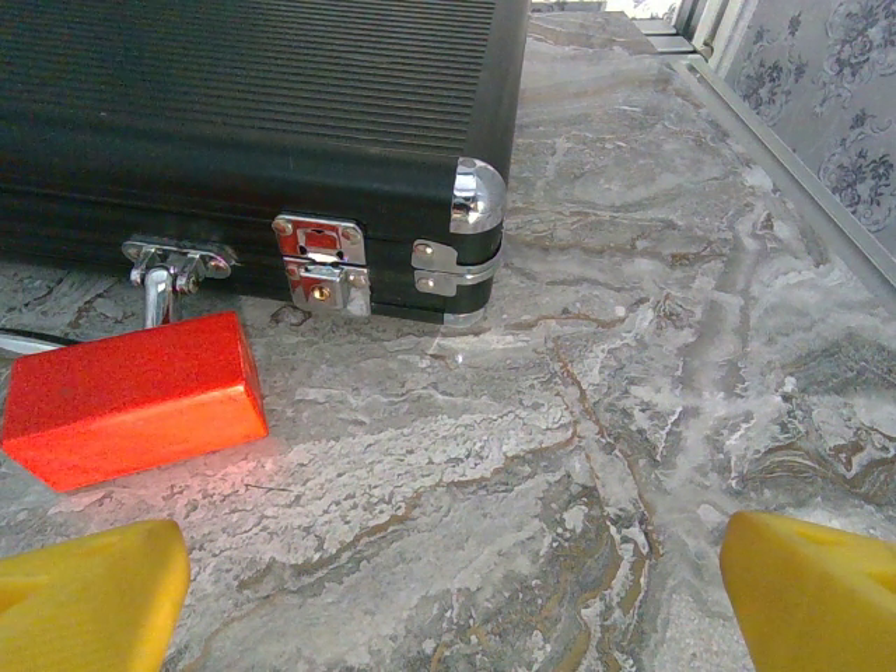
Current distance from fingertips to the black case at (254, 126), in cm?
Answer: 13.0 centimeters
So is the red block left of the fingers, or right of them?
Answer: left
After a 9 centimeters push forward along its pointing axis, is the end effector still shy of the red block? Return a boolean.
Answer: false
